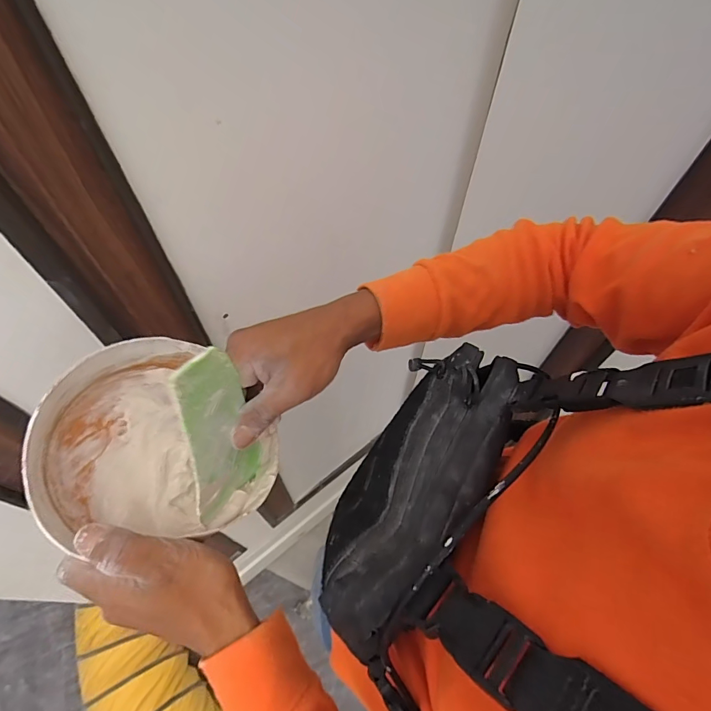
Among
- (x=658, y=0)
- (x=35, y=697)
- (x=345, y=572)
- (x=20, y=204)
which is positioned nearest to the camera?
(x=345, y=572)

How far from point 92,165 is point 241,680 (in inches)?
15.40

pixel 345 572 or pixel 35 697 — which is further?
pixel 35 697

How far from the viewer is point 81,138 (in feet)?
1.03

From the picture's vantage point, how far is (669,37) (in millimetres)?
395

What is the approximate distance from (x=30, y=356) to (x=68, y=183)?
18.3cm

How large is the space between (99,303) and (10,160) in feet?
0.49

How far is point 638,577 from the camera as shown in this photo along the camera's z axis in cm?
17.5

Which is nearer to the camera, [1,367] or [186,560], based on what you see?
[186,560]

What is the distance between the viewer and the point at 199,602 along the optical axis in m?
0.27

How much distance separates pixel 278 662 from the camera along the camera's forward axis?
0.889 feet

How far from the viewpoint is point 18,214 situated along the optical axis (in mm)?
317

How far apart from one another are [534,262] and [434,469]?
0.20 meters

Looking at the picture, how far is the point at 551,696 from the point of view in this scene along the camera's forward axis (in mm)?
162

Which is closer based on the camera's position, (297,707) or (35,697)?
(297,707)

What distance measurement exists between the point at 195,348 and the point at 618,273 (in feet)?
1.14

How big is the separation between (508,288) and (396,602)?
10.22 inches

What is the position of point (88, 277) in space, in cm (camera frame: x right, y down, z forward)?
(-25.5, -7.4, 39.1)

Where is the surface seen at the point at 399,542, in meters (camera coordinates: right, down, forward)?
(0.028, 0.120, 0.263)

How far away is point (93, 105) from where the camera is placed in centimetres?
37.0

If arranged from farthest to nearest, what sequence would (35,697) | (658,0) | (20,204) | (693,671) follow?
(35,697)
(658,0)
(20,204)
(693,671)

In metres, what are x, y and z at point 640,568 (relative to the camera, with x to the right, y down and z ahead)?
(0.123, 0.092, 0.177)

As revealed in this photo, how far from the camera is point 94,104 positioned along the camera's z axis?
369 millimetres
